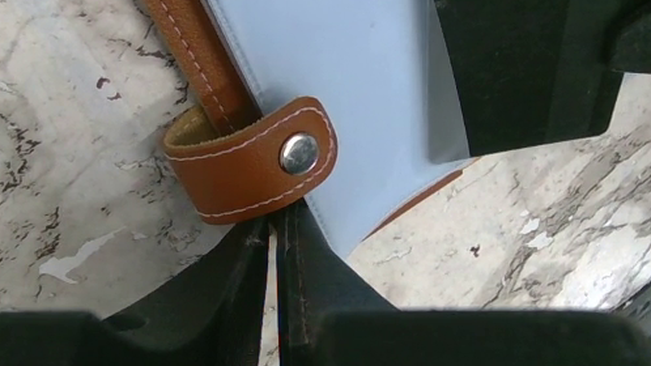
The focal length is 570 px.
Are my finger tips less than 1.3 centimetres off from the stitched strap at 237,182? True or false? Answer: False
